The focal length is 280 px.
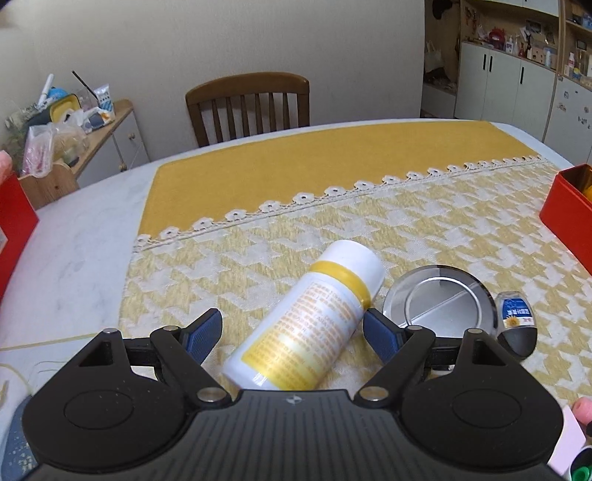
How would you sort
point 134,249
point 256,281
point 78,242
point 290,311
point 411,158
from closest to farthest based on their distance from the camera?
point 290,311 → point 256,281 → point 134,249 → point 78,242 → point 411,158

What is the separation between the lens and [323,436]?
0.155 feet

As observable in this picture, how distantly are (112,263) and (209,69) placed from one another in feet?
2.917

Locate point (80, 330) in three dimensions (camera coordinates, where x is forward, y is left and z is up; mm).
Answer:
(183, 189, -73)

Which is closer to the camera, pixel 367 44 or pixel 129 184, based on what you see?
pixel 129 184

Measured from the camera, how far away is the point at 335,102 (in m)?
1.054

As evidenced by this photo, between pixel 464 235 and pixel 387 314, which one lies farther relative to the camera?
pixel 464 235

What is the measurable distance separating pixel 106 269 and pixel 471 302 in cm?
31.2

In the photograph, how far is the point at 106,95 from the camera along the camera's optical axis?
62.4cm

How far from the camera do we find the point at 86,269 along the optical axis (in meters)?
0.236

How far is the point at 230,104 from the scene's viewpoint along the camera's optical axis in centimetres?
90.6

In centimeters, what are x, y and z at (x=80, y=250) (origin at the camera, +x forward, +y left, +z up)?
(26.0, 25.5, -0.4)

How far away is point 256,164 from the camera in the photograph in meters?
0.344

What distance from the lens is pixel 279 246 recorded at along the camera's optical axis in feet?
0.769

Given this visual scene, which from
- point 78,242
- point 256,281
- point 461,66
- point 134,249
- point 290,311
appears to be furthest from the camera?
point 461,66

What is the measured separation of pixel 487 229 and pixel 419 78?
1.224 m

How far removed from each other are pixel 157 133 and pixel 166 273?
930 millimetres

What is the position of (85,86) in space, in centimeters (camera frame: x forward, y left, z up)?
(60.9, 69.9, 54.1)

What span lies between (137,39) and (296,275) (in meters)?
1.022

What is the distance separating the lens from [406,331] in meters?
0.100

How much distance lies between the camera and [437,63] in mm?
2203

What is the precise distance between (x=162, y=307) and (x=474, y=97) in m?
2.712

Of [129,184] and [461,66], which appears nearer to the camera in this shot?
[129,184]
